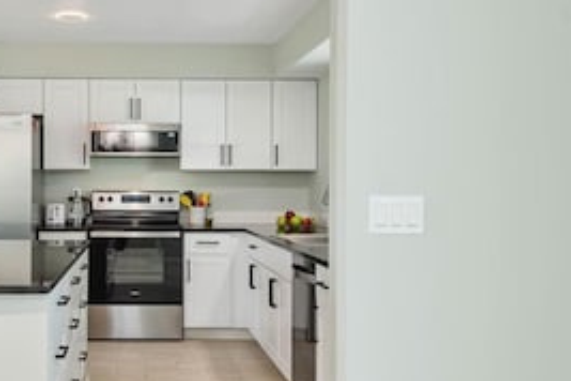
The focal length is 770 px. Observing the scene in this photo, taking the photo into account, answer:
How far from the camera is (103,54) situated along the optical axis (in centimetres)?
627

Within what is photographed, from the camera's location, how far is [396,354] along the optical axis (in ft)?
7.85

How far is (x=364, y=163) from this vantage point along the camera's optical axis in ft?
7.77

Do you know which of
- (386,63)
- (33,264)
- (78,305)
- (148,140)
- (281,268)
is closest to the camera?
(386,63)

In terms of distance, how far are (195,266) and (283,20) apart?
203cm

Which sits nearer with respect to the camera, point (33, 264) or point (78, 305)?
point (33, 264)

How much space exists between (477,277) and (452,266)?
0.08 m

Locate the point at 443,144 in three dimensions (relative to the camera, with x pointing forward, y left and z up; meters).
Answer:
(2.42, -0.45, 0.14)

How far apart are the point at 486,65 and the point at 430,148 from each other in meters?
0.30

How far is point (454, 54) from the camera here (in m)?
2.42

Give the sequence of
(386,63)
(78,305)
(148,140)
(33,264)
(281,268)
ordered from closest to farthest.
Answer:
(386,63) → (33,264) → (78,305) → (281,268) → (148,140)

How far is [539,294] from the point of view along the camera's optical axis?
2476mm

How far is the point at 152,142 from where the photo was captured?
6.23 metres

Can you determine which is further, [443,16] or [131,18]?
[131,18]

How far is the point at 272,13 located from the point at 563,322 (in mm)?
3406

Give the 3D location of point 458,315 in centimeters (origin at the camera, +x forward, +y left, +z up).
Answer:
(243, -50, -37)

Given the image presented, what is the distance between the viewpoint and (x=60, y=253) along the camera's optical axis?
11.3 ft

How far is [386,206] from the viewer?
2.38 metres

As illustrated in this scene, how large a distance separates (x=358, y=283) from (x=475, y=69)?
73 cm

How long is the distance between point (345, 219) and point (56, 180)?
15.0ft

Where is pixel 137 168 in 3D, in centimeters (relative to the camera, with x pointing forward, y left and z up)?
(655, 128, 19)

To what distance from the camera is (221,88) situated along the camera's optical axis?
6.44 m

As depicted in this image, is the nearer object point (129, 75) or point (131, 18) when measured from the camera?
point (131, 18)
